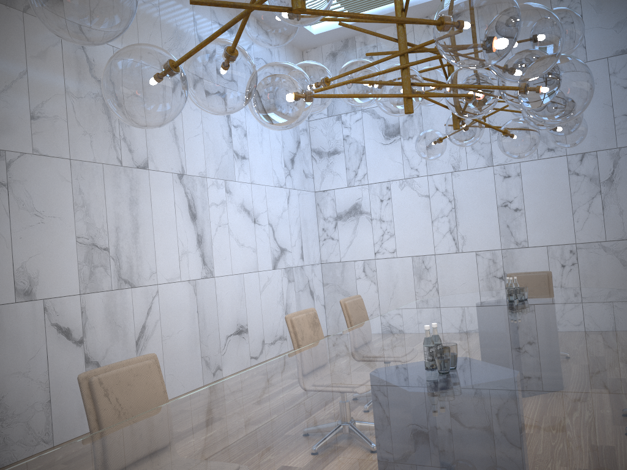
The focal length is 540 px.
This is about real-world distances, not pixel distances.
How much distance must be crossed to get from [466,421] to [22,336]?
3909mm

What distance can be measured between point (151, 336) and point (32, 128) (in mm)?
2347

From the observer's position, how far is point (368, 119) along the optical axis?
29.5 feet

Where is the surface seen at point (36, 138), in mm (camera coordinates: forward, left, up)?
(4718, 2407, 843)

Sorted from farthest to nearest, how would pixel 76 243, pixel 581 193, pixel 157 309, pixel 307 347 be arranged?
pixel 581 193 → pixel 157 309 → pixel 76 243 → pixel 307 347

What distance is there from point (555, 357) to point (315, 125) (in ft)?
24.2

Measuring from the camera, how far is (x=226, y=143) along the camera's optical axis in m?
7.24

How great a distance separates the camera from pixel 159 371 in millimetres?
2818

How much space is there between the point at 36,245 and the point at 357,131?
226 inches

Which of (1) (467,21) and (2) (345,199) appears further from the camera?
(2) (345,199)

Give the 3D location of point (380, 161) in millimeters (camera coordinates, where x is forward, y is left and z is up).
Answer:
(8914, -1101, 1201)

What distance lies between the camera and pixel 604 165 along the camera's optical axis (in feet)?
24.4

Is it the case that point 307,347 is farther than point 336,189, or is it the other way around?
point 336,189

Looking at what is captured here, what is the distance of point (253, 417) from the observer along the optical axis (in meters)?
2.08

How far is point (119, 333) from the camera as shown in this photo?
5.33m

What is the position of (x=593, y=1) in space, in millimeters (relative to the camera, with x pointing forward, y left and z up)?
(7484, -3861, 3220)

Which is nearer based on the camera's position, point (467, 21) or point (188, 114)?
point (467, 21)

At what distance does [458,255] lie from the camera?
836 cm

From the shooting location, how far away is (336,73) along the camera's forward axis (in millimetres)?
9253

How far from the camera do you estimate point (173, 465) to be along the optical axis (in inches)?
64.8

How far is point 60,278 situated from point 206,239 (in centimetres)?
211

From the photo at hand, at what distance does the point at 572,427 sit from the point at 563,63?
1.34 m

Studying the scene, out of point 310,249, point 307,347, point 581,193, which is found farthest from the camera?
point 310,249
